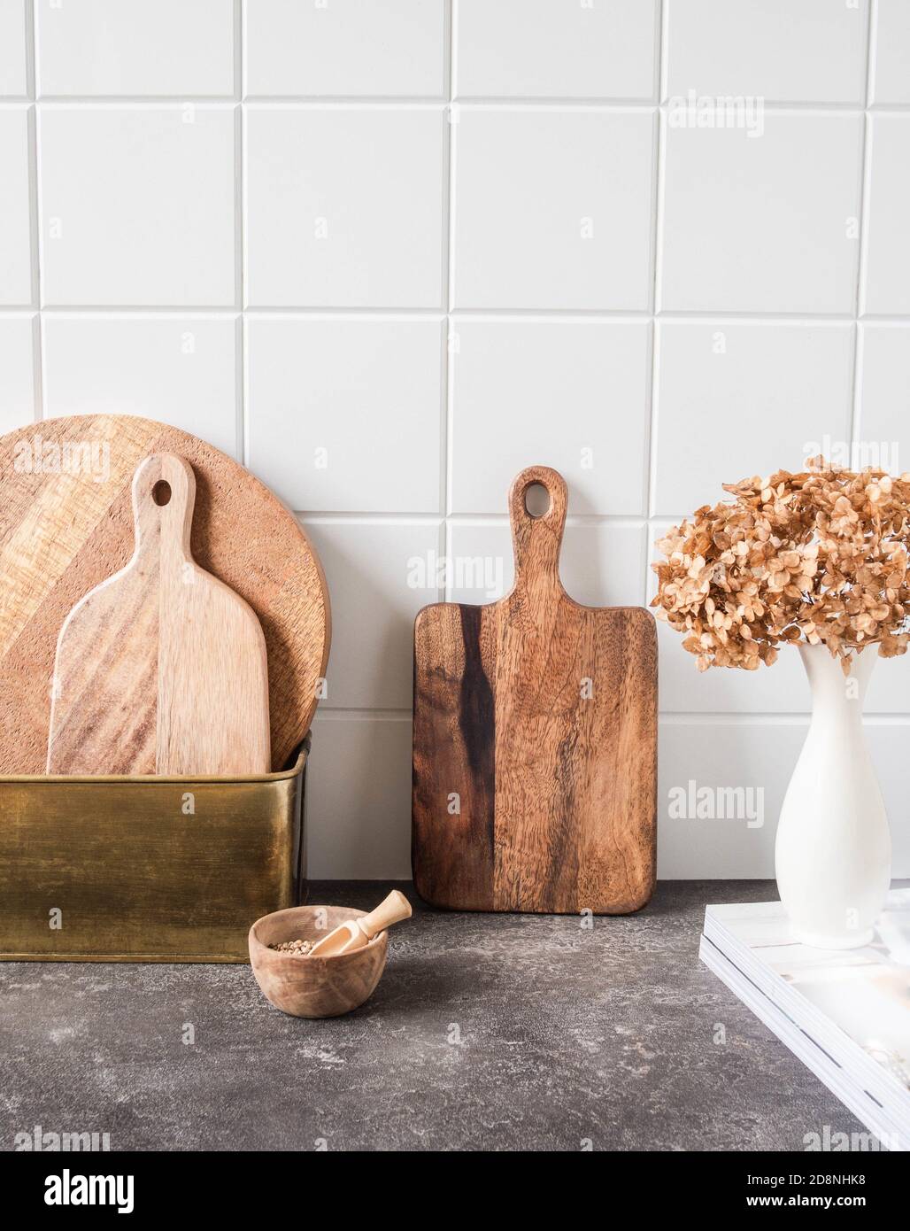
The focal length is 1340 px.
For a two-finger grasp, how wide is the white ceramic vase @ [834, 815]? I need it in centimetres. 6.7 centimeters
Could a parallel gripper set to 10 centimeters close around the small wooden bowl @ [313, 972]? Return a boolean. true
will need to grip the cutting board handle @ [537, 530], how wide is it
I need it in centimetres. 3.7 centimeters
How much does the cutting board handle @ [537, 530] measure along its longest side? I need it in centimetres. 8.9 centimeters
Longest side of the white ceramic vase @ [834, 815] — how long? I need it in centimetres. 18.8 centimeters
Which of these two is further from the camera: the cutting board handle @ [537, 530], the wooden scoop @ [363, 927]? the cutting board handle
